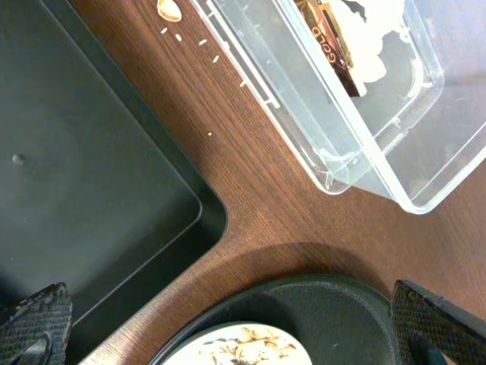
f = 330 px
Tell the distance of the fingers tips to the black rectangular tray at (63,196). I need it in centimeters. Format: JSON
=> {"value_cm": 20.1}
